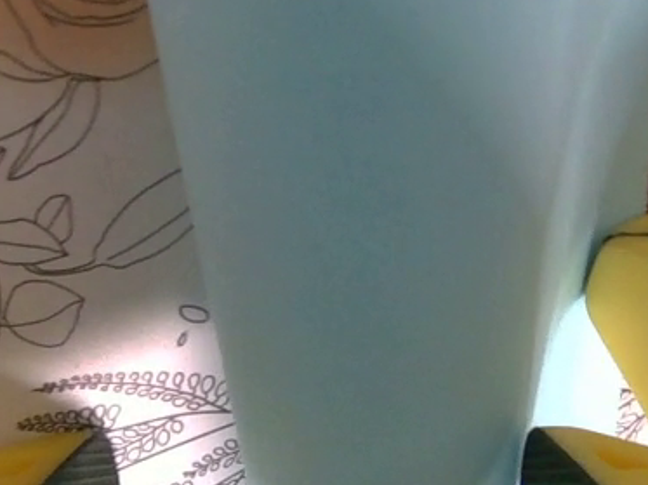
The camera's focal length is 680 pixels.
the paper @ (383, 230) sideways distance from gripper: 1 centimeter right
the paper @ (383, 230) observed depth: 9 centimeters
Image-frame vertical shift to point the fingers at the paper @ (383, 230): Up
